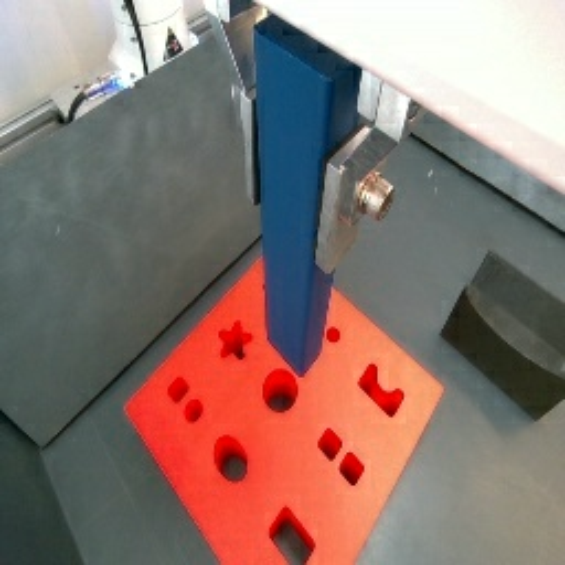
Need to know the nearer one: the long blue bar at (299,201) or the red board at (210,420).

the long blue bar

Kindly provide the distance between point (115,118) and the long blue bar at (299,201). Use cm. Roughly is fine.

35 centimetres

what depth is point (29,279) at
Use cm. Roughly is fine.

36 centimetres

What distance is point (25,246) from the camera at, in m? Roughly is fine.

0.36 metres

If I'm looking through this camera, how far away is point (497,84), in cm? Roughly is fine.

6 centimetres

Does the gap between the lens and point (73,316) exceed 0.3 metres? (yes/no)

yes

